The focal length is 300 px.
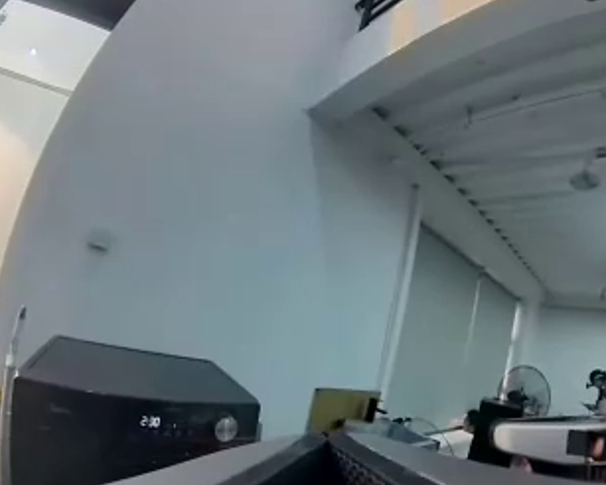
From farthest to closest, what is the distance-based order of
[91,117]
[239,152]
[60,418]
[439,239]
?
[439,239], [239,152], [91,117], [60,418]

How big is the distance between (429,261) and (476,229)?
0.689 metres

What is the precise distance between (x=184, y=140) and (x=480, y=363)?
13.510ft

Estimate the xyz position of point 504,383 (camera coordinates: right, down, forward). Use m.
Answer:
(3.203, 2.171, 3.788)

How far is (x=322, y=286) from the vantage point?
6.014ft

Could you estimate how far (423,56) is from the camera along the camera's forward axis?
126.2cm

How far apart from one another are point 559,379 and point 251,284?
538.6 centimetres

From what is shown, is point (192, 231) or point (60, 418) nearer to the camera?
point (60, 418)

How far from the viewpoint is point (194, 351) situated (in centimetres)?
136.7

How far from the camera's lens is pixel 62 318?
1.064 metres

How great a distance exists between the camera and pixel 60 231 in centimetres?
109.7

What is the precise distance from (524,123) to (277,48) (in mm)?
1672

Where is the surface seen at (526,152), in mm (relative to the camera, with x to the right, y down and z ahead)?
(1635, -719, 1878)

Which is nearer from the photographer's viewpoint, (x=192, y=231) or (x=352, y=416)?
(x=192, y=231)

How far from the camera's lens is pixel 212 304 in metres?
1.446

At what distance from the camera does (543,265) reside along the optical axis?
11.410 ft

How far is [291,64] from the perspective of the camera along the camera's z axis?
72.33 inches

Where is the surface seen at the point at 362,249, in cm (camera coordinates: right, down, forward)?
(41.1, 4.4, 204.5)

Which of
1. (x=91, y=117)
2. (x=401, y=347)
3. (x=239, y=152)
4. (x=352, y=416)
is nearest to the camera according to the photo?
(x=91, y=117)

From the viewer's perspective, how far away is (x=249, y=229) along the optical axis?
159.7 centimetres

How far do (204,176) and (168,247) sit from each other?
0.400m

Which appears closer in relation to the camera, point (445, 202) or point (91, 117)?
point (91, 117)

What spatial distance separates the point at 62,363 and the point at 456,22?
181.2cm
